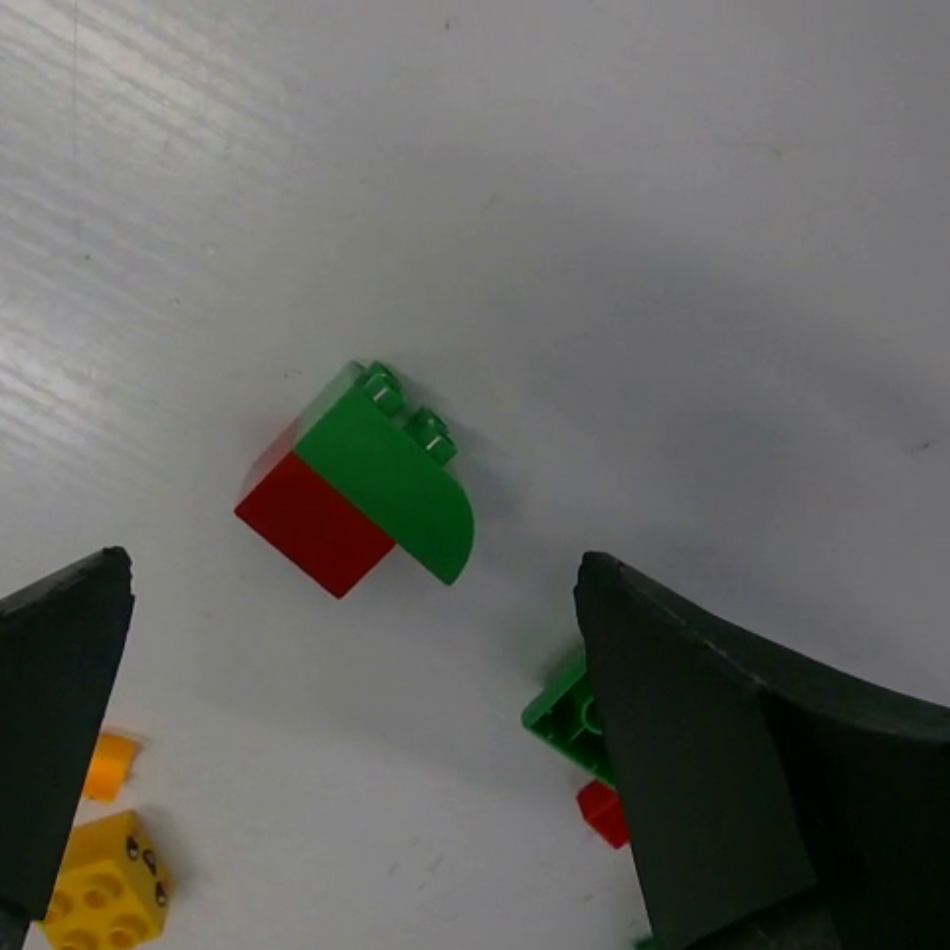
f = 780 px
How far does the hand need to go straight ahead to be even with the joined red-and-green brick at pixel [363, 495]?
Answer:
Roughly 2.2 centimetres ahead of the tips.
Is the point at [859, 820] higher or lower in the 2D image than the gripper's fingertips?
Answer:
The point at [859, 820] is lower in the 2D image.
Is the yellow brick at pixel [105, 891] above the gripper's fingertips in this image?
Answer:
No.
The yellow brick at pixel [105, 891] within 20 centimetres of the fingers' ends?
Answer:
Yes
